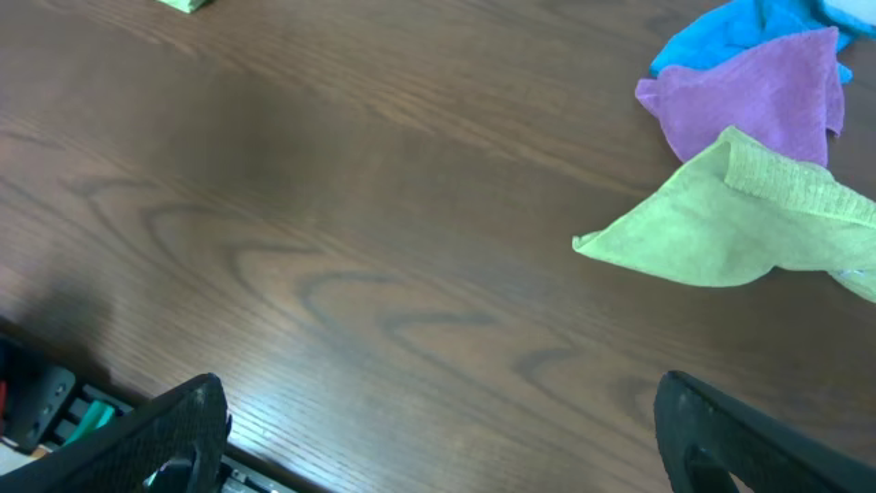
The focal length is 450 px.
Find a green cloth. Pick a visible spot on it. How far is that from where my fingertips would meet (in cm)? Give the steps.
Where the fingertips would meet: pixel (432, 407), depth ≈ 9.5 cm
Green cloth: pixel (753, 212), depth ≈ 43.3 cm
Forward = object depth - fingertip depth = 43.3 - 9.5 = 33.8 cm
Right of the fingertips ≈ 31.5 cm
Down from the fingertips ≈ -6.6 cm
Distance = √(forward² + right² + down²) = √(33.8² + 31.5² + (-6.6)²) = 46.7 cm
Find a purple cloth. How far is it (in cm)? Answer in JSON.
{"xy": [771, 93], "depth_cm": 46.4}
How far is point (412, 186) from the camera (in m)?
0.500
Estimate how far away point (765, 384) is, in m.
0.410
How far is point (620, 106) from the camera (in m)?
0.525
